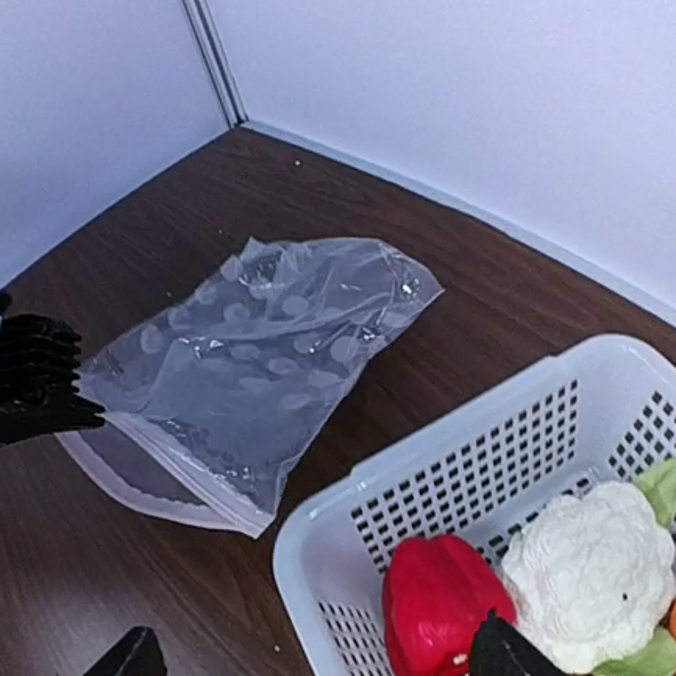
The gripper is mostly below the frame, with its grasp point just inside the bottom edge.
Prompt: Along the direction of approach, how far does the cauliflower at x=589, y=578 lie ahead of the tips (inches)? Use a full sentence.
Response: The forward offset of the cauliflower at x=589, y=578 from the gripper's fingertips along the gripper's axis is 4.5 inches.

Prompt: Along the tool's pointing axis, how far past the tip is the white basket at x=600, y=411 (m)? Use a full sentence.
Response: Projected onto the approach axis, the distance from the fingertips to the white basket at x=600, y=411 comes to 0.215 metres.

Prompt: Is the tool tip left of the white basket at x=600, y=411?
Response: Yes

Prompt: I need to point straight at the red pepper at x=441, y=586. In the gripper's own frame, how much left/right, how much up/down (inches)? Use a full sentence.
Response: Aligning the claw with the red pepper at x=441, y=586 in gripper coordinates takes 2.7 inches right and 4.9 inches down.

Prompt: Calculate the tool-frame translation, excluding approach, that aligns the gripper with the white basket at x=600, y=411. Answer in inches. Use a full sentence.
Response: The sideways and vertical offset from the gripper's axis to the white basket at x=600, y=411 is 7.5 inches right and 2.6 inches down.

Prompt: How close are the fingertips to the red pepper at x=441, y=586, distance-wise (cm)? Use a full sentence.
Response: From the end effector fingertips to the red pepper at x=441, y=586 it is 19.5 centimetres.

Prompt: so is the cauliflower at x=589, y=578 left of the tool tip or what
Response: No

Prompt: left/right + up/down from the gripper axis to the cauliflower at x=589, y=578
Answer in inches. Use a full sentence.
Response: The alignment correction needed for the cauliflower at x=589, y=578 in the gripper's own frame is 5.8 inches right and 4.4 inches down.

